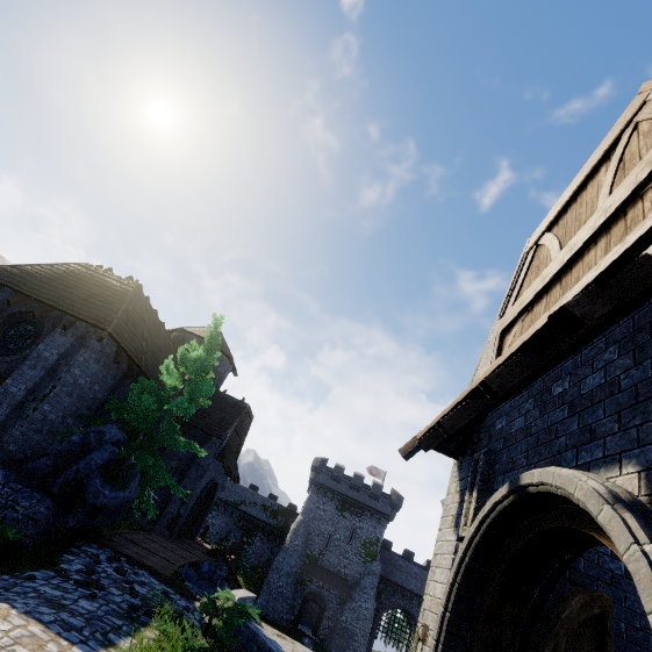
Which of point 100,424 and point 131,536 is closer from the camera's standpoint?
point 100,424

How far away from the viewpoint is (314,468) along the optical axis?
47.5 meters

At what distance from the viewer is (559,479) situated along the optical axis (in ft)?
10.6

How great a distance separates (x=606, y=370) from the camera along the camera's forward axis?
3.64 metres

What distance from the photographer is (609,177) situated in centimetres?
519

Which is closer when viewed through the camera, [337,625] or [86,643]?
[86,643]

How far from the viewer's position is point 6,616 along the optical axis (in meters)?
5.40

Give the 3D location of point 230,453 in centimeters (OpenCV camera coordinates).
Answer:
(-679, 896, 2628)

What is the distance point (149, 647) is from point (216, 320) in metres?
12.8

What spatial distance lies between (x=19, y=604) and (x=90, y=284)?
43.2 feet

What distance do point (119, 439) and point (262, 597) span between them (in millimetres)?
37242

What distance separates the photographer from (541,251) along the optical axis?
6899 millimetres

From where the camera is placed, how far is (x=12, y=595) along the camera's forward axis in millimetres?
6850

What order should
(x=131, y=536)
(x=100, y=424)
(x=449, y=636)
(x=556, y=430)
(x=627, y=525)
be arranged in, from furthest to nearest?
(x=131, y=536) > (x=100, y=424) > (x=449, y=636) > (x=556, y=430) > (x=627, y=525)

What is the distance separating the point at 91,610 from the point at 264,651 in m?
3.61

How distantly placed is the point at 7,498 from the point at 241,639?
26.1 ft

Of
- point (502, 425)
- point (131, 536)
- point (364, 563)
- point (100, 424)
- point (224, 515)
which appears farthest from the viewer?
point (224, 515)

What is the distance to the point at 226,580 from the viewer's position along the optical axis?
65.9 ft

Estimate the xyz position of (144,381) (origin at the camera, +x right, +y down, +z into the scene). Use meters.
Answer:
(-7.40, 2.24, 14.94)

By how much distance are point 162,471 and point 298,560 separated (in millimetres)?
34680

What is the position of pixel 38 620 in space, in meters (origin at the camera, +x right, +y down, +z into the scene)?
(-4.46, 4.55, 5.76)

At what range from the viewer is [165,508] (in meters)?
21.9

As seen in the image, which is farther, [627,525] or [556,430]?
[556,430]
